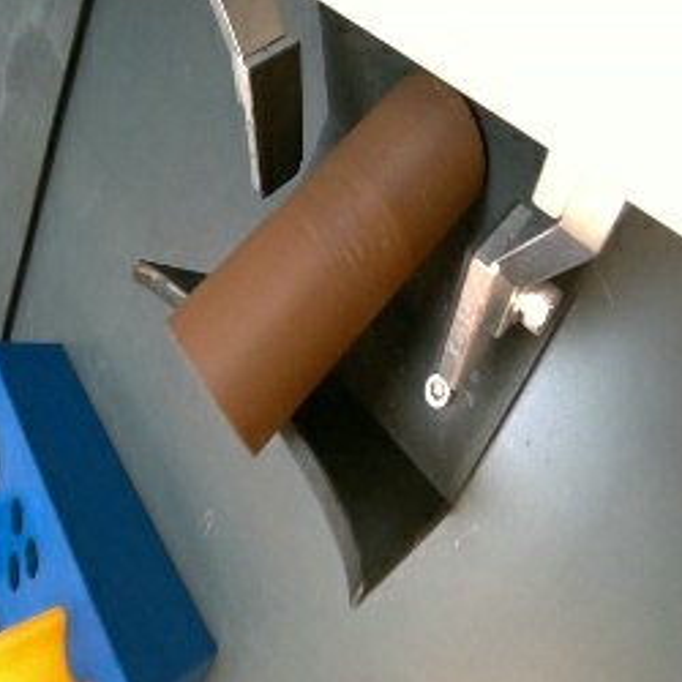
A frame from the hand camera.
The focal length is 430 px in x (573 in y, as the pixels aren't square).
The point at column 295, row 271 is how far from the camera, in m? 0.117 meters
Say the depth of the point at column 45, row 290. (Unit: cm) 35.4 centimeters
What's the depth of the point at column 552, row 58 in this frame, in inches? 2.6 inches
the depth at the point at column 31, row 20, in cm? 31.2 centimeters
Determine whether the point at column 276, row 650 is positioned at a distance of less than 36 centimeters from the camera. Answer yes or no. Yes
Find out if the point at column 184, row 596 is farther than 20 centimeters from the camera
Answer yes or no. Yes
